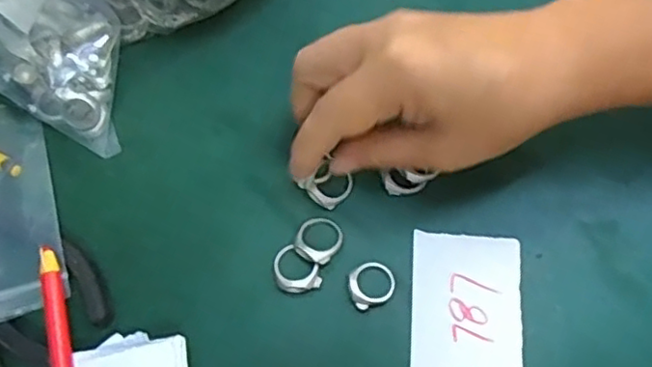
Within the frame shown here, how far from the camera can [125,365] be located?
279 mm

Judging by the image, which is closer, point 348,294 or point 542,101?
point 542,101

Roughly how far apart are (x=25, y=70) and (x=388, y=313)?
22.5cm

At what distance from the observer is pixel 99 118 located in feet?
1.094

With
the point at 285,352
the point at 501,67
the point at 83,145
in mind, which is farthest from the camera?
the point at 83,145

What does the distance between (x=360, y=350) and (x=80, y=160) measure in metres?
0.175

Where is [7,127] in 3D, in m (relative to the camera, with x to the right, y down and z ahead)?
(-0.172, -0.030, 0.335)

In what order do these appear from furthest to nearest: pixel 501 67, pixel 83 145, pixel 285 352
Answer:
pixel 83 145, pixel 285 352, pixel 501 67

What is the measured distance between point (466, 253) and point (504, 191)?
3.9 centimetres

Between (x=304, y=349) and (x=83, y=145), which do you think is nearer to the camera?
(x=304, y=349)

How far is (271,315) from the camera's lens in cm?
28.9

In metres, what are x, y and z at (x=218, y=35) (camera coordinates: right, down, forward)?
(-0.061, -0.084, 0.351)

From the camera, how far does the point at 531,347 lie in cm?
28.6

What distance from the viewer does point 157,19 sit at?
0.340 metres

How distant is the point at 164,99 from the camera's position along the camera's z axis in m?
0.340

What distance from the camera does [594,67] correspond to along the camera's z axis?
247 mm

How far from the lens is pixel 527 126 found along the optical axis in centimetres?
25.9

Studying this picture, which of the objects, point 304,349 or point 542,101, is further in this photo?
point 304,349

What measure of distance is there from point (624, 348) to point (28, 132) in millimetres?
317

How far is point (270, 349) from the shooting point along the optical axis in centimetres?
28.3

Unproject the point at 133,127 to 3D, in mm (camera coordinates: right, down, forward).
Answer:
(-104, -30, 336)

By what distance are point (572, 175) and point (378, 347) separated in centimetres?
13.0

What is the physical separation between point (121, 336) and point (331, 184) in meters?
0.123
